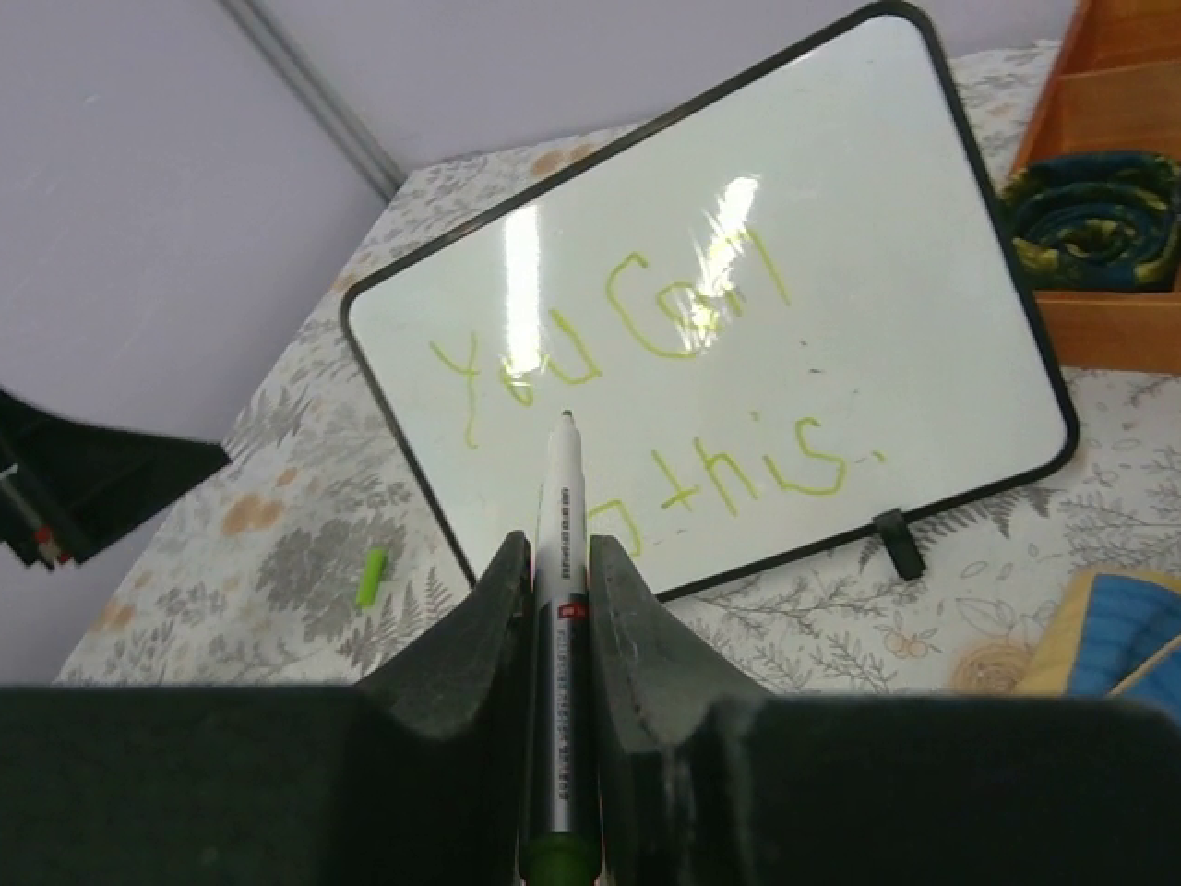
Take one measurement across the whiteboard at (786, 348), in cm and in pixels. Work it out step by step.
Real size ≈ 29.5 cm
Edge pixels: (444, 533), (998, 234)
Size in pixels = √((998 − 444)² + (533 − 234)²) = 630 px
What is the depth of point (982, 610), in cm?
35.4
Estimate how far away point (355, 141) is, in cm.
94.3
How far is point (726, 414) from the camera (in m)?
0.37
